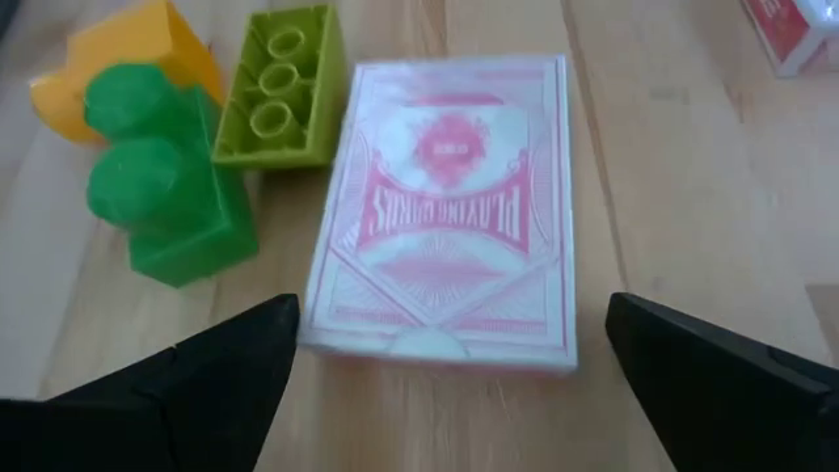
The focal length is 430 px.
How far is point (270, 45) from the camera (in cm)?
14.2
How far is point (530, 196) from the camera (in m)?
0.112
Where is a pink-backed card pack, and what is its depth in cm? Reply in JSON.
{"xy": [441, 277], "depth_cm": 10.6}
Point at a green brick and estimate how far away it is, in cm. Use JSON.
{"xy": [171, 197], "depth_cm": 11.0}
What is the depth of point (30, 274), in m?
0.151
